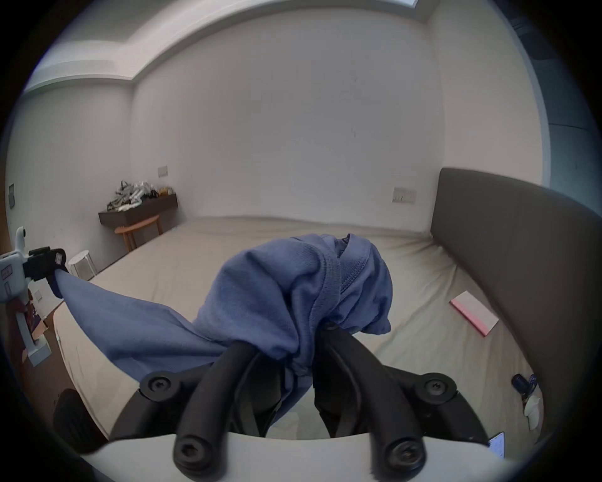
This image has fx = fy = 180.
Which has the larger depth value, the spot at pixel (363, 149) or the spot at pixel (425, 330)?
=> spot at pixel (363, 149)
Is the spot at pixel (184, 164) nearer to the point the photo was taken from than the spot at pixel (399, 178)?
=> no
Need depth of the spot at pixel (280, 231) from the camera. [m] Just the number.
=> 1.130
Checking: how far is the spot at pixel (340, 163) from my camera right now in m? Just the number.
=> 1.096
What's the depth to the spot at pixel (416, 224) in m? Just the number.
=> 1.138
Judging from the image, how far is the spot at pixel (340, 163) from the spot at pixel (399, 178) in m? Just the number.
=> 0.419
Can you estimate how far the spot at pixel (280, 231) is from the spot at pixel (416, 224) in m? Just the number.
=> 0.991
